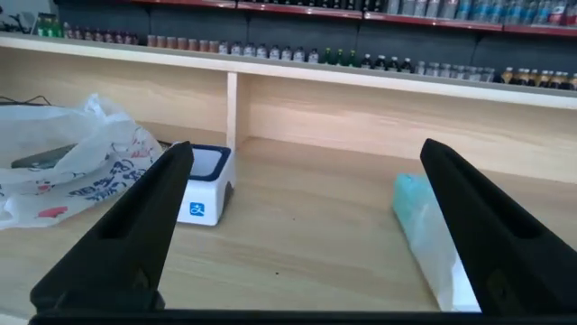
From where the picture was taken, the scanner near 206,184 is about 35.6cm away.
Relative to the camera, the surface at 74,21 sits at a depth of 223.7cm.
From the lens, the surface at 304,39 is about 204.5cm away.
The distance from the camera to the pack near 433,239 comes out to 32.2cm.
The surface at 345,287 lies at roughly 33.2cm from the camera.
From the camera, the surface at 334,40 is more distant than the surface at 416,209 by 163.8cm.
